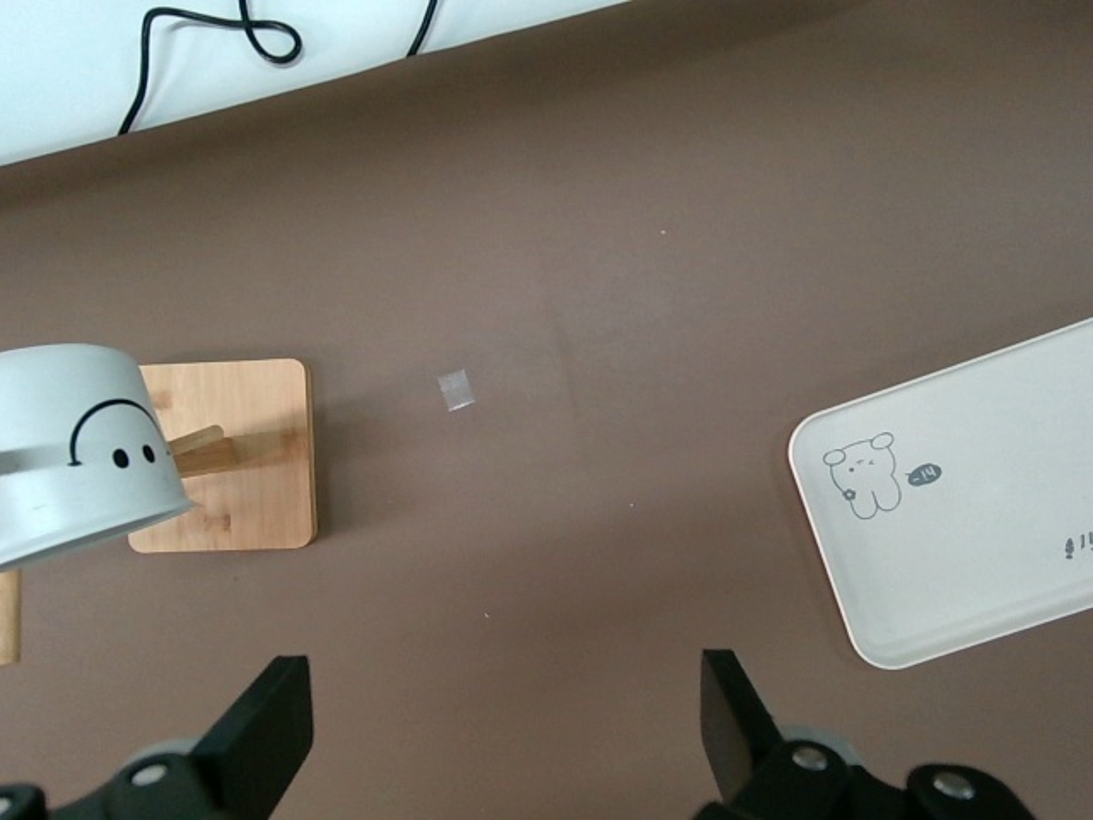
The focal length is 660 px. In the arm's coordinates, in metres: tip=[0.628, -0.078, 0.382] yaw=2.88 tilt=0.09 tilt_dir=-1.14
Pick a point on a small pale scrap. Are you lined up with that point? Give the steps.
Small pale scrap: pixel (453, 385)
Where the gripper would land: (567, 482)
Gap right in the picture ≈ -0.095 m
Gap up in the picture ≈ 0.082 m
Picture right, in the arm's axes = (cos(yaw), sin(yaw)) = (cos(2.88), sin(2.88)) = (-0.966, 0.259)
Picture up, in the arm's axes = (-sin(yaw), cos(yaw)) = (-0.259, -0.966)
Move = gap right · picture right + gap up · picture up = -0.095 · (-0.966, 0.259) + 0.082 · (-0.259, -0.966) = (0.071, -0.104) m
Goal = tip + move = (0.628, -0.078) + (0.071, -0.104) = (0.699, -0.182) m
Distance to move = √(0.071² + (-0.104)²) = 0.126 m
Lined up (within 0.02 m)? 0.126 ≥ 0.02, so no
